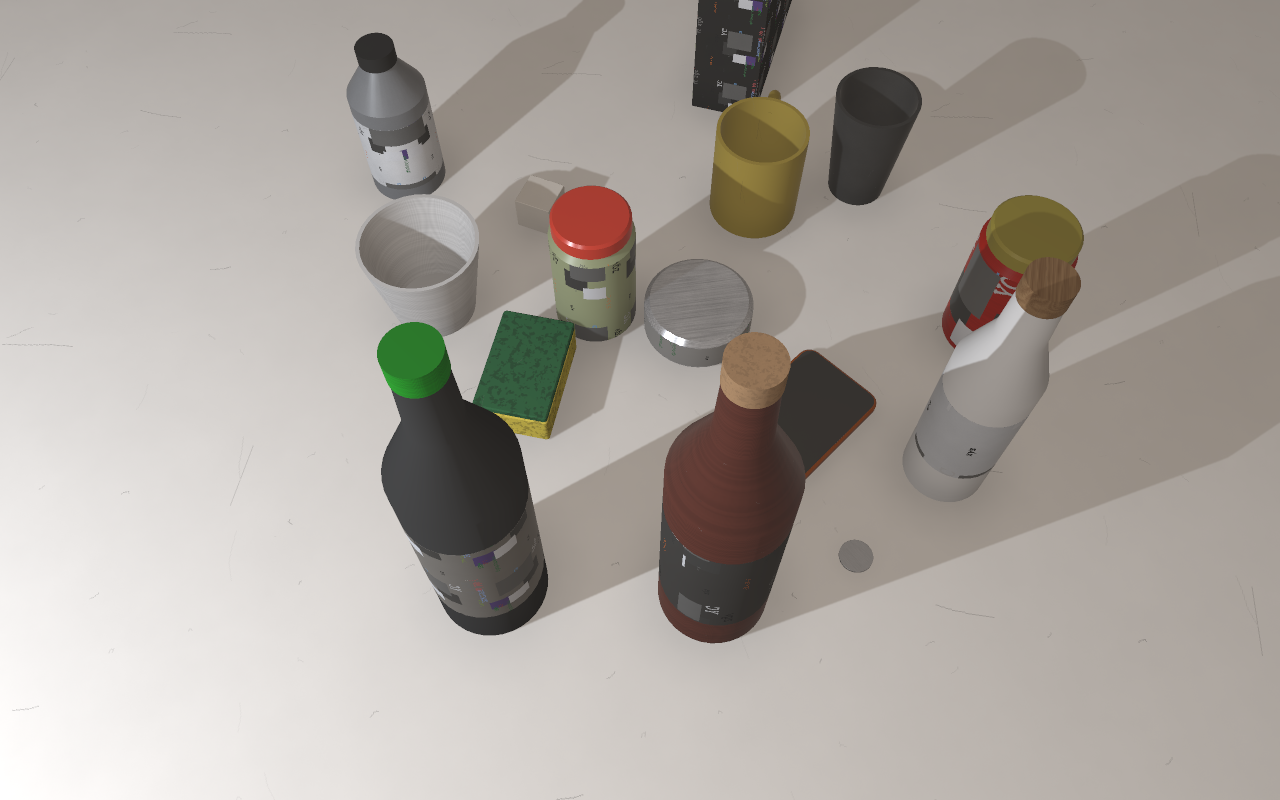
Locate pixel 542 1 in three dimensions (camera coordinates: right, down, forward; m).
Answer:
(-0.097, -0.395, 1.010)

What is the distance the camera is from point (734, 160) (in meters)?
0.794

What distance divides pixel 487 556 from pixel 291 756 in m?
0.212

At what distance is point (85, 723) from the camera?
0.664 meters

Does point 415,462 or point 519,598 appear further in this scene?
point 519,598

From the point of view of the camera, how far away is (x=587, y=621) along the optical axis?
0.699m

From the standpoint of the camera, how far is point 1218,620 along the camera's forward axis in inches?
27.57

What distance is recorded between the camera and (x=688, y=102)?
94.2 centimetres

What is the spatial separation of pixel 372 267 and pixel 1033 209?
0.484 m

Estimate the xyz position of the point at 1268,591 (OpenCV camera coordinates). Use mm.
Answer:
(438, 133, 711)

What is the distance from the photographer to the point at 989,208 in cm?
88.1

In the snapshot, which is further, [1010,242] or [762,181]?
[762,181]

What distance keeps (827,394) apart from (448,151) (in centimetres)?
40.5

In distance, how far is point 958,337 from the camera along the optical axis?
0.790m

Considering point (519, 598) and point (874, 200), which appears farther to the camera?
point (874, 200)

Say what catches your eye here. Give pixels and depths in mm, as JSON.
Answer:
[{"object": "bottle", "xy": [394, 120], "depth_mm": 802}, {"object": "jar", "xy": [1008, 258], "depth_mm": 699}]

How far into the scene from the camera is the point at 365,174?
0.898m

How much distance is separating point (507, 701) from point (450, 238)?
358mm
